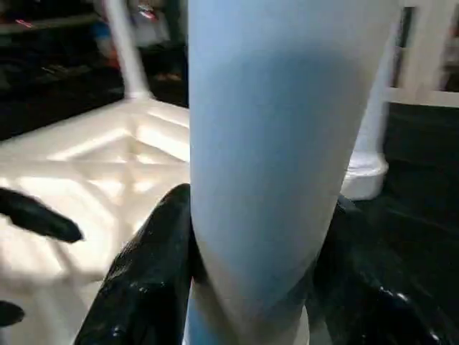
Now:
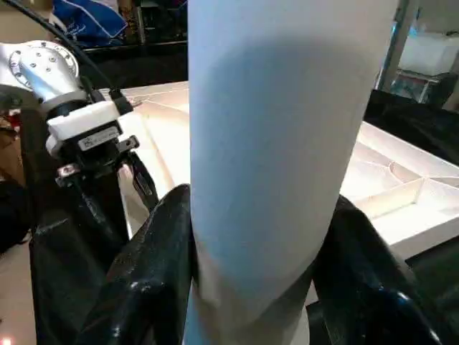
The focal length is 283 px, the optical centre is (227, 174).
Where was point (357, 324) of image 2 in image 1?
on the gripper
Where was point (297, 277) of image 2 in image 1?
on the gripper
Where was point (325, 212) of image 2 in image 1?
on the gripper
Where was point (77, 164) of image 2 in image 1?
out of view
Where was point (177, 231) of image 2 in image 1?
on the gripper
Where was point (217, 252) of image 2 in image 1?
moved
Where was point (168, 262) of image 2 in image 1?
on the gripper
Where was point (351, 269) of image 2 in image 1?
on the gripper
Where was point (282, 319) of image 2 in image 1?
on the gripper
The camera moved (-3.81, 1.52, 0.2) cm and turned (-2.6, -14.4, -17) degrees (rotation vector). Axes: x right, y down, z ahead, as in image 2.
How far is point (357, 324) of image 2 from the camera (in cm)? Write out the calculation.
Same point in image 1: it moves with the camera, so can't triangulate
Depth ≈ 6.4 cm
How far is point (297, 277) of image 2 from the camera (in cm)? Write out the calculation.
Same point in image 1: it moves with the camera, so can't triangulate
Depth ≈ 8.0 cm
